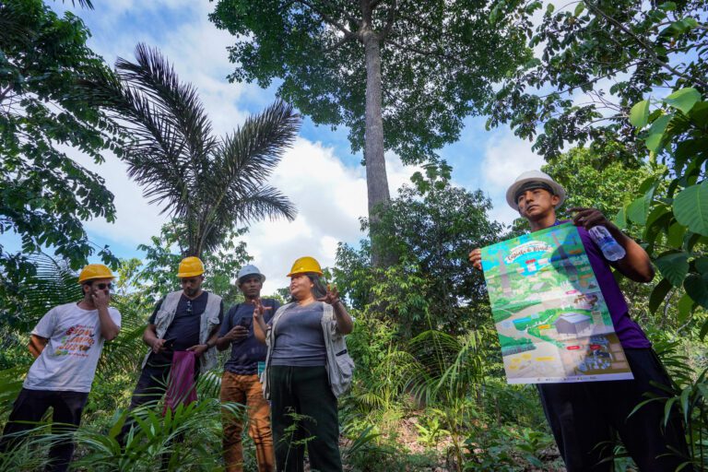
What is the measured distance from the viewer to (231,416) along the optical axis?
2752 millimetres

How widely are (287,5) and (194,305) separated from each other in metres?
11.3

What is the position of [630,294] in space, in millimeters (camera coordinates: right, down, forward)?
(7749, 1643, 10211)

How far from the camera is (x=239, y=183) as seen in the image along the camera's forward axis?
21.9 feet

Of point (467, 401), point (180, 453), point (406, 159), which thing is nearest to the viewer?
point (180, 453)

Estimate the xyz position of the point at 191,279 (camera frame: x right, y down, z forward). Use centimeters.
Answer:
(-152, 41, 340)

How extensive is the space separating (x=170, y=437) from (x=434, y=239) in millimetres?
5158

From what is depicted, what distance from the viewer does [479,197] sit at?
647 cm

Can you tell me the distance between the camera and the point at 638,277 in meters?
1.49

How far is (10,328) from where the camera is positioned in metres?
4.35

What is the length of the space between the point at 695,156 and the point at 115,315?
12.5 feet

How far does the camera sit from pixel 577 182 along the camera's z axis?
440 inches

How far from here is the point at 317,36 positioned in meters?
12.5

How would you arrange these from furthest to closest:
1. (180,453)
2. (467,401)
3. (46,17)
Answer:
(46,17) → (467,401) → (180,453)

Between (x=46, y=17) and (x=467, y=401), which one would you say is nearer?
(x=467, y=401)

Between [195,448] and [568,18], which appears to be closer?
[195,448]

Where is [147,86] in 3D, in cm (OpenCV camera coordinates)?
(-343, -248, 603)

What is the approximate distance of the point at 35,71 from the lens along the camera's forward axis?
5.37 metres

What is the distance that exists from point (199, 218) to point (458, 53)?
10.3 m

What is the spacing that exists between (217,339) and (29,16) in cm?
551

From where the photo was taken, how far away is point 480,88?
1268cm

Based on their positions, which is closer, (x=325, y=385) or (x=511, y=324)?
(x=511, y=324)

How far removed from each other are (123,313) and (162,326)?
1763 mm
